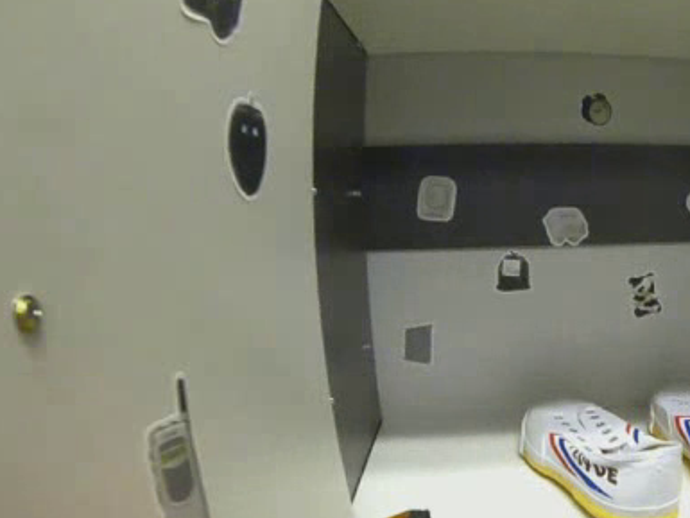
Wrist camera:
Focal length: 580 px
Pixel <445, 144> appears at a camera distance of 590 mm.
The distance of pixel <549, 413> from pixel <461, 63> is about 423 mm.
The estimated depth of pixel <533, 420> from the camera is 502 mm.
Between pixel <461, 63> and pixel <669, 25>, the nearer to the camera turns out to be pixel <669, 25>.
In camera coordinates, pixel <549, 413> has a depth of 507 mm.
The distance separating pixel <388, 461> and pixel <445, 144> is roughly 368 mm.
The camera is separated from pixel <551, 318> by 583 mm.
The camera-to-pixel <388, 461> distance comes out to 512 mm.
